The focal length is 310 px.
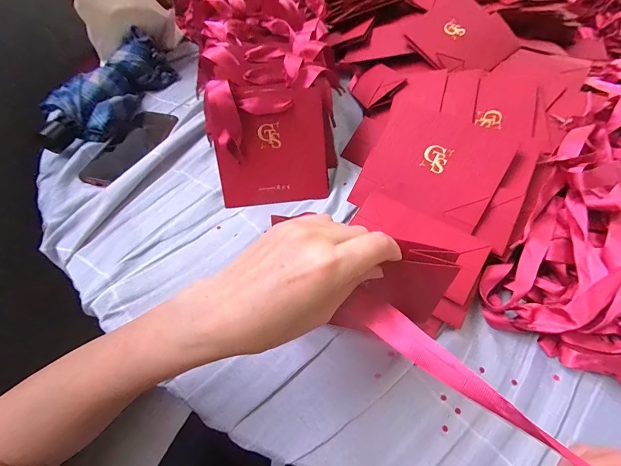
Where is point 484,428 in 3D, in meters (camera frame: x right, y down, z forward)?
(0.153, 0.172, 0.273)

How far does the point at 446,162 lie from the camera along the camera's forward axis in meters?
0.347

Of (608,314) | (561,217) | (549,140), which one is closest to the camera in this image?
(608,314)

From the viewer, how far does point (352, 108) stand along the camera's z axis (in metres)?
0.532

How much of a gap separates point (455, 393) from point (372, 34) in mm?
576

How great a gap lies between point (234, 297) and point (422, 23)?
1.828 feet

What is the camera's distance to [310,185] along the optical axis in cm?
42.2

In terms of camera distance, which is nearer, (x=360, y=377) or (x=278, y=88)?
(x=360, y=377)

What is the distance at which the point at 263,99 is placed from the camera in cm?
37.6

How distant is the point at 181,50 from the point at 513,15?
2.087 feet

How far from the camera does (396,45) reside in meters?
0.534

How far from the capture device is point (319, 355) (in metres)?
0.308

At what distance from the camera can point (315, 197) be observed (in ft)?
1.409

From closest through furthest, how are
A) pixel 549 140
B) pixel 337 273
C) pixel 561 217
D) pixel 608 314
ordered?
pixel 337 273 < pixel 608 314 < pixel 561 217 < pixel 549 140

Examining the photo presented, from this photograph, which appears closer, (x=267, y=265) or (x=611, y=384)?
(x=267, y=265)

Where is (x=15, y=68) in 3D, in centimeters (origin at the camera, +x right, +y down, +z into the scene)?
(-64.8, -36.2, 67.9)

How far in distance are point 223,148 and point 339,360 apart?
28.3 centimetres

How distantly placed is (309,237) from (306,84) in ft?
0.907

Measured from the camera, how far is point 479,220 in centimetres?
32.6

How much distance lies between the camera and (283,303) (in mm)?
165

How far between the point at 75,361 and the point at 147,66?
53.4cm

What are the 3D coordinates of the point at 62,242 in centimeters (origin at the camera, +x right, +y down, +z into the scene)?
(-30.8, 1.2, 38.2)
